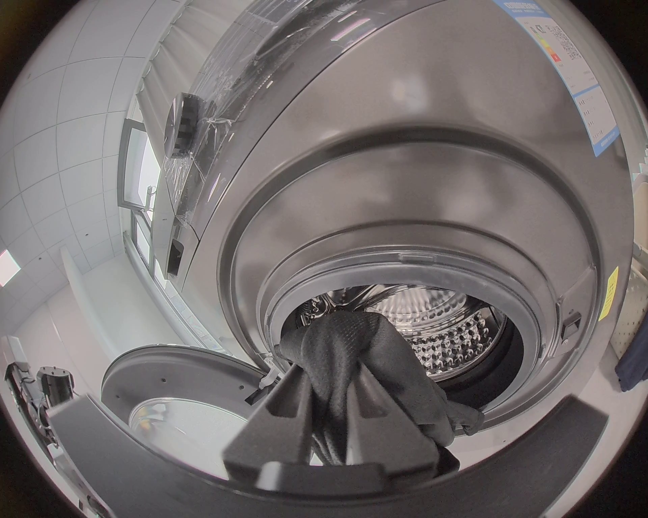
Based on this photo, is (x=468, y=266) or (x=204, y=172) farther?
(x=204, y=172)

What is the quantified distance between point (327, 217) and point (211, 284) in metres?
0.18

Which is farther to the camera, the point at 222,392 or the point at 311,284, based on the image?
the point at 222,392

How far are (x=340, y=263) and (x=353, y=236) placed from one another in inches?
0.81

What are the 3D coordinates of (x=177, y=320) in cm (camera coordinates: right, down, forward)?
(-273.5, 116.6, 257.2)

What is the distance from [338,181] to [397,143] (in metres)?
0.04

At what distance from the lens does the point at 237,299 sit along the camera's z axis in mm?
202

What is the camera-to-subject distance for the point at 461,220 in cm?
8.1

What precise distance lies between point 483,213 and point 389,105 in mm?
74

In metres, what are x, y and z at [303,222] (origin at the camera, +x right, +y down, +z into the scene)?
(-0.015, -0.025, 0.121)

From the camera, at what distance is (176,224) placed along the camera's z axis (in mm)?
160

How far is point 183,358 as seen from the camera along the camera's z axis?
0.642 feet

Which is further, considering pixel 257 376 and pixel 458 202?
pixel 257 376

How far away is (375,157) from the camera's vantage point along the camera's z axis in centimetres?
8.1

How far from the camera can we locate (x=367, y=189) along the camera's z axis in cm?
9.4

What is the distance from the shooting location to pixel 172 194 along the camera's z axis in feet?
0.48

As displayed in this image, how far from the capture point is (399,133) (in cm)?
6.9
